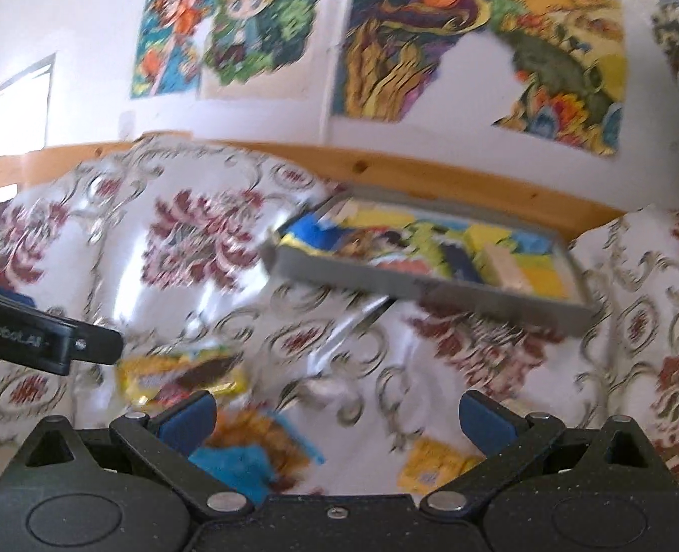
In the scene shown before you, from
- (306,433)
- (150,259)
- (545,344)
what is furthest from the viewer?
(150,259)

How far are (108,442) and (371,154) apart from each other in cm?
58.1

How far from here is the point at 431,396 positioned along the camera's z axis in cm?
29.7

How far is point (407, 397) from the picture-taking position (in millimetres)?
295

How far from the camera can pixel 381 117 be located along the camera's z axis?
24.85 inches

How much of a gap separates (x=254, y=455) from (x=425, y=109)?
1.966 ft

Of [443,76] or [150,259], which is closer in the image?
[150,259]

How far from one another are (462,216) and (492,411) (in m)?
0.515

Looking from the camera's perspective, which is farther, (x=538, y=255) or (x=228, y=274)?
(x=538, y=255)

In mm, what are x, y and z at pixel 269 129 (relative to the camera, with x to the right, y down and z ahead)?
(-137, -292, 698)

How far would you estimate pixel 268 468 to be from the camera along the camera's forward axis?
0.719 ft

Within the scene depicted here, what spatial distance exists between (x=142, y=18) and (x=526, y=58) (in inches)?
35.39

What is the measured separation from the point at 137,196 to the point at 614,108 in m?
0.769

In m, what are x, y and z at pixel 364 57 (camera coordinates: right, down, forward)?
(0.046, -0.401, 0.604)

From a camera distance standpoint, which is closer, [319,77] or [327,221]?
[327,221]

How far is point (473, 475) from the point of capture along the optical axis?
0.060 m

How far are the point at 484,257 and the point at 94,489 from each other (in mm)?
456

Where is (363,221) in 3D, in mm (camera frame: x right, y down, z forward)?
(37, -85, 576)

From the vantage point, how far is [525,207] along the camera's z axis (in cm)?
53.4

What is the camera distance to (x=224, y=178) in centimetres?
49.5

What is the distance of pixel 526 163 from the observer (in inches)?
22.68

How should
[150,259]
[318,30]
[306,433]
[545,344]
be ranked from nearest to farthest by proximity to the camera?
1. [306,433]
2. [545,344]
3. [150,259]
4. [318,30]

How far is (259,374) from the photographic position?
0.304m
